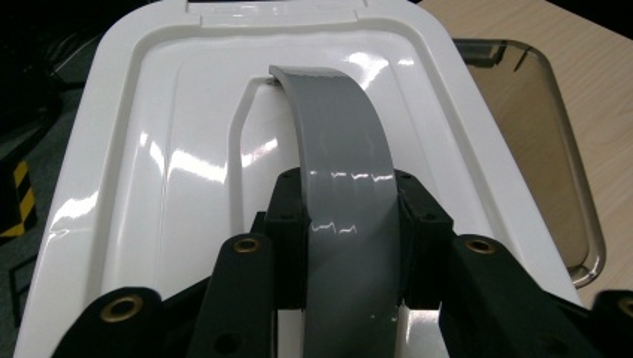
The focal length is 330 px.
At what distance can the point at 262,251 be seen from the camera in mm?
69

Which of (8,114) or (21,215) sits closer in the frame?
(21,215)

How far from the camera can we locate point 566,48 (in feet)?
1.58

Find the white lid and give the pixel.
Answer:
(170,172)

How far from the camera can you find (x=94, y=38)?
1681 mm

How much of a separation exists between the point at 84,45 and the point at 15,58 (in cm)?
39.8

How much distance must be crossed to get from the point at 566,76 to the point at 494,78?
0.21 meters

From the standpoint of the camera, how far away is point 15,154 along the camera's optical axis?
1.32 metres

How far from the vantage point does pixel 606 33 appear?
1.608ft

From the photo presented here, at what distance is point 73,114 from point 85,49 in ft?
1.47

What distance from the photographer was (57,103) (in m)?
1.43

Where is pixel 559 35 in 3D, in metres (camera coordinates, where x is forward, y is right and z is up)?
(0.496, 0.374, 0.223)

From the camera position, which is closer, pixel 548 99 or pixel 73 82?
pixel 548 99

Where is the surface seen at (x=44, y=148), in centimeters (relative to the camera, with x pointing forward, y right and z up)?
(132.7, -112.6, 12.8)

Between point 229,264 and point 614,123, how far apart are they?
535 mm

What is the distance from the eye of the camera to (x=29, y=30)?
1676 millimetres

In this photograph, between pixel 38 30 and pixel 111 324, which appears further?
pixel 38 30

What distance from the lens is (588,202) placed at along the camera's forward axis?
23.0 cm
